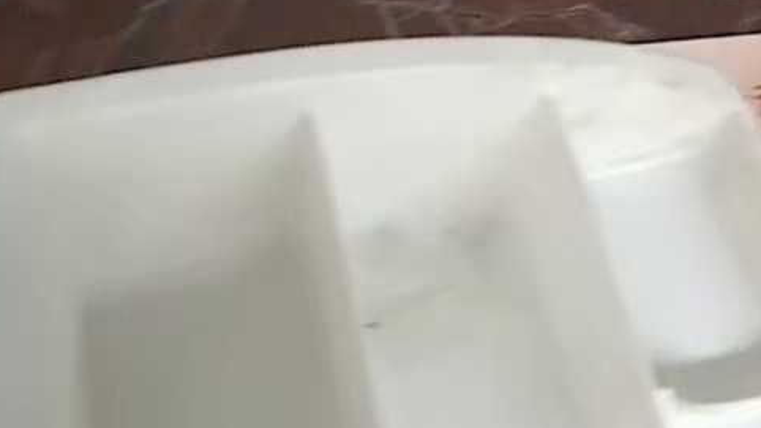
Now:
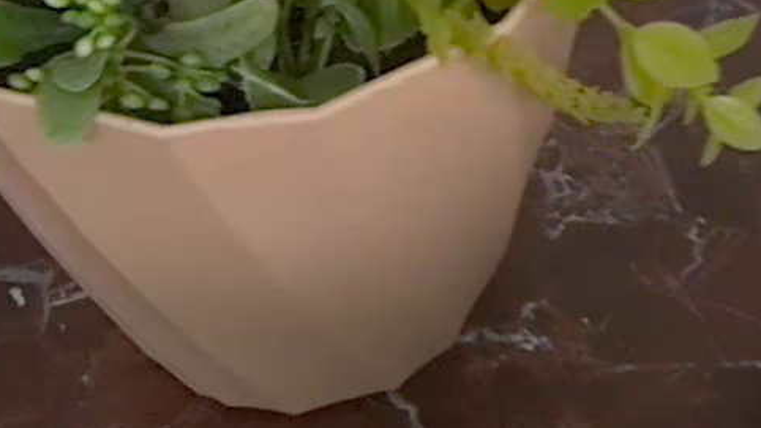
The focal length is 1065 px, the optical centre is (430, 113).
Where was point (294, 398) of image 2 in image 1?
out of view
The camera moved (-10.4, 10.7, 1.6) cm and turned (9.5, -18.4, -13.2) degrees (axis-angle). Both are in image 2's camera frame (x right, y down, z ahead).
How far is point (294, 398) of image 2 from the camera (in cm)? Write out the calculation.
Match in image 1: out of view, so can't triangulate
Depth by eye: about 35.3 cm
